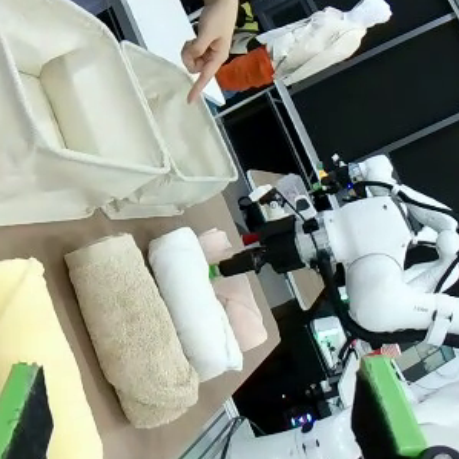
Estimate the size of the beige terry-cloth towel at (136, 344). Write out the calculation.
Physical size ≈ 20.4 cm
Opposite edges: (92, 244), (171, 421)
Size in the image = √((171 - 92)² + (421 - 244)²) = 194 px
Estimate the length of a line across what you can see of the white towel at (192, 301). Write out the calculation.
Physical size ≈ 20.9 cm
Opposite edges: (167, 234), (220, 374)
Size in the image = √((220 - 167)² + (374 - 234)²) = 150 px
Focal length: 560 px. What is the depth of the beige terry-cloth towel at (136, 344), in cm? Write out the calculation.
Distance = focal length × physical size / size in the image = 560 × 20.4 / 194 = 58.9 cm
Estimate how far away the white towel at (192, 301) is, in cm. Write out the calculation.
Distance = focal length × physical size / size in the image = 560 × 20.9 / 150 = 78.0 cm
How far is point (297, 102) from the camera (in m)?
4.379
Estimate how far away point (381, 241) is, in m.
0.818
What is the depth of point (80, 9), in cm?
63.4
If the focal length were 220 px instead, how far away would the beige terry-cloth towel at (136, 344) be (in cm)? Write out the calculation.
Distance = focal length × physical size / size in the image = 220 × 20.4 / 194 = 23.1 cm
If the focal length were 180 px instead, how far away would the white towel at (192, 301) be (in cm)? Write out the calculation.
Distance = focal length × physical size / size in the image = 180 × 20.9 / 150 = 25.1 cm
